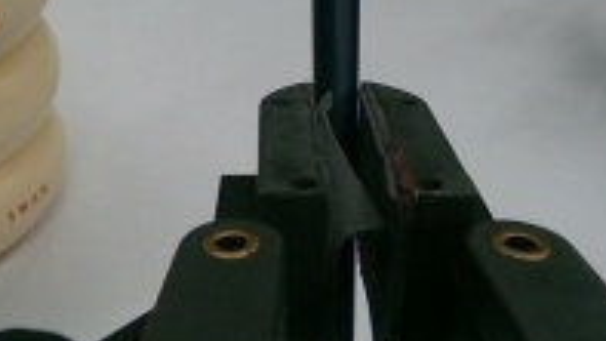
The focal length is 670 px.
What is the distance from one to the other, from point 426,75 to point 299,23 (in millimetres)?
74

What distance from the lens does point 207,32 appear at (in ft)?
1.092

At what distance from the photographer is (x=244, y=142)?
26.8 centimetres

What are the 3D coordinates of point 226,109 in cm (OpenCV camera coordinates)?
(-3.3, -2.7, 28.5)

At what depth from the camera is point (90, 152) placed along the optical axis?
249 millimetres

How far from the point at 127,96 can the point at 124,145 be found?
0.111ft

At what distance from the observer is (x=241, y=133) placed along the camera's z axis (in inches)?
10.73

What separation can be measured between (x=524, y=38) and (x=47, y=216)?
0.931ft

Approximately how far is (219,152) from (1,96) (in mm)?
102

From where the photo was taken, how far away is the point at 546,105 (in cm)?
32.9

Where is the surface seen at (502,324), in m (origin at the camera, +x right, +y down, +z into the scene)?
(0.019, 0.014, 0.065)

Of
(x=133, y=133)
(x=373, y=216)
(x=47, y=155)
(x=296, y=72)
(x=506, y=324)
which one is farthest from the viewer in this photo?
(x=296, y=72)

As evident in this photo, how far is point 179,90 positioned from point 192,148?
0.132ft

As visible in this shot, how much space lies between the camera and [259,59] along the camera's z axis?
1.055 ft

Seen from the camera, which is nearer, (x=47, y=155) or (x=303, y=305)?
(x=303, y=305)

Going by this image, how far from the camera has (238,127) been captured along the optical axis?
10.86 inches

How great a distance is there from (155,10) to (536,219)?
0.213 meters

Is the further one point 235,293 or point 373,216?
point 373,216

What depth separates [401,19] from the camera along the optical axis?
1.247 feet

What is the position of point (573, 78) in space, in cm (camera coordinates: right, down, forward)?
(14.2, -4.9, 35.6)

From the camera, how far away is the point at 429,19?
386 millimetres

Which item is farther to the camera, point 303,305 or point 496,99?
point 496,99

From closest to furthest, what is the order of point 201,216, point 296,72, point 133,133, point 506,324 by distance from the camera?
point 506,324 < point 201,216 < point 133,133 < point 296,72
